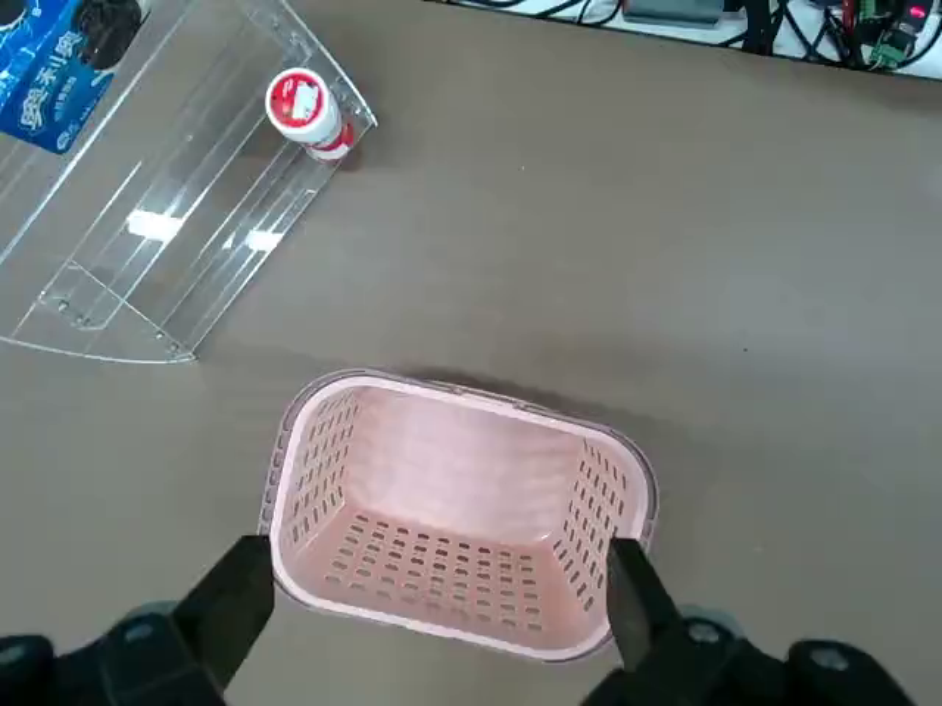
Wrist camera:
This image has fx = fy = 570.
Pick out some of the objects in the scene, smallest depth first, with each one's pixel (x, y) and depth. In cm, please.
blue cookie package: [59, 58]; 34.1 cm
white bottle with red cap: [299, 103]; 46.3 cm
clear acrylic tray: [131, 243]; 59.0 cm

